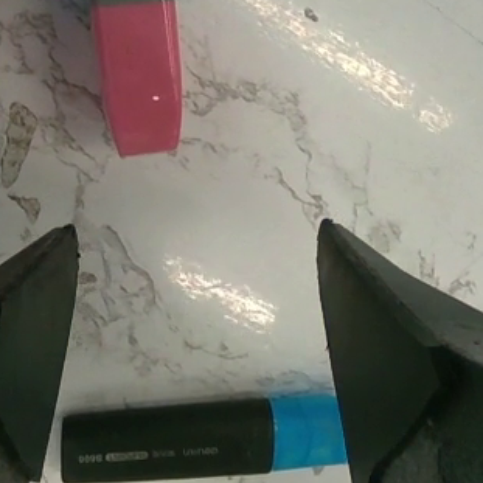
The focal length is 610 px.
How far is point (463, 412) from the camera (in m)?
0.07
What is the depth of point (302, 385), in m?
0.23
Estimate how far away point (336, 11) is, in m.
0.21
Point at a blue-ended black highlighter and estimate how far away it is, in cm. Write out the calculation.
Pixel: (250, 435)
Opposite edges: (199, 404), (205, 475)
Size in the image = √((205 − 199)² + (475 − 404)²) = 71 px
Real size ≈ 2.4 cm
Distance = focal length × real size ÷ size in the image = 610 × 2.4 ÷ 71 = 20.6 cm
